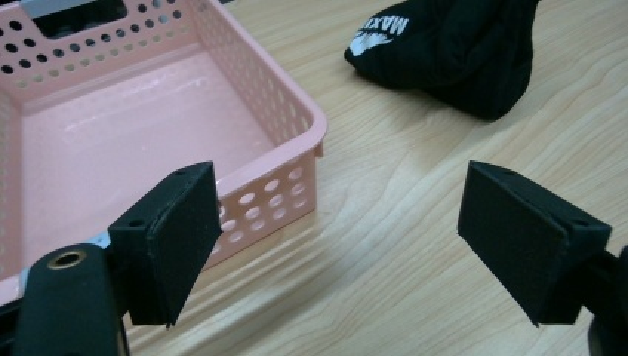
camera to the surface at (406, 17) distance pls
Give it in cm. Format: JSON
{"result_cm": 28.7}
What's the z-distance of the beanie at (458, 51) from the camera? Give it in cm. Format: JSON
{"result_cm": 21.7}
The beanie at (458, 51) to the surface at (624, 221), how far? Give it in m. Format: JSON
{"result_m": 0.154}
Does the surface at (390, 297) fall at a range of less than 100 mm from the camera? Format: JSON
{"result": false}
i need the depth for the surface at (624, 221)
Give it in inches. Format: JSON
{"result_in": 8.1}
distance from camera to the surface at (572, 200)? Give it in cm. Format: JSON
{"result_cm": 21.8}
